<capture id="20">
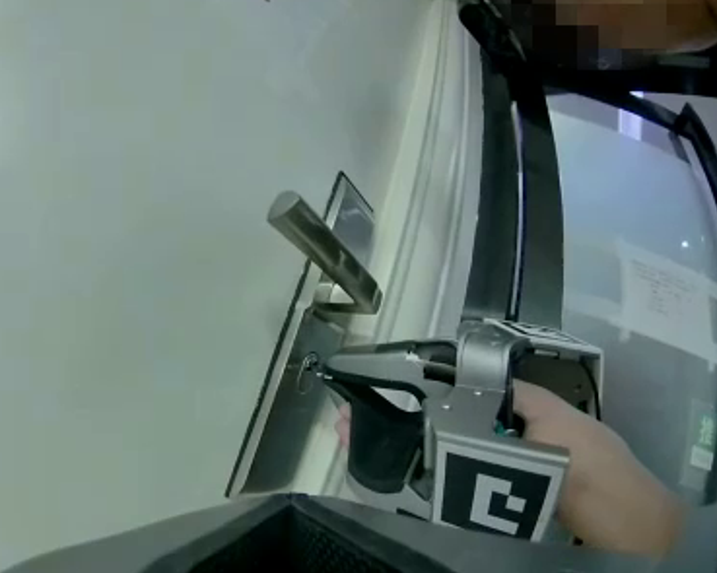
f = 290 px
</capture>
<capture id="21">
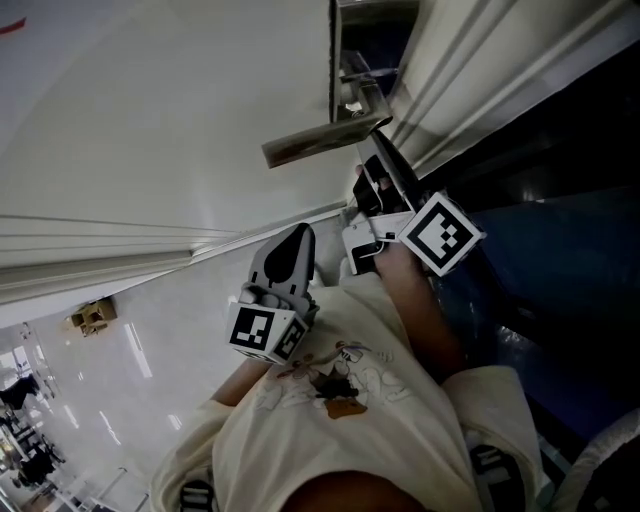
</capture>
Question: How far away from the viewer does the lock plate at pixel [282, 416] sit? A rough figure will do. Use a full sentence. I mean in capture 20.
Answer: The lock plate at pixel [282, 416] has a depth from the camera of 9 inches.

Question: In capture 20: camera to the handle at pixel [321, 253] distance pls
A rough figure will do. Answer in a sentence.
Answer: The camera's distance to the handle at pixel [321, 253] comes out to 8 inches.

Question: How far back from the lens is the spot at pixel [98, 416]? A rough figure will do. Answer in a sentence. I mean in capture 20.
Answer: The camera's distance to the spot at pixel [98, 416] comes out to 4 inches.

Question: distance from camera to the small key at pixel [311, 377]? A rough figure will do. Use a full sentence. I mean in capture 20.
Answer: Judging by eye, the small key at pixel [311, 377] is 10 inches from the camera.

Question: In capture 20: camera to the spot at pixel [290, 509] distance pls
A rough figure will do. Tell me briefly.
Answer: The depth of the spot at pixel [290, 509] is 3 inches.

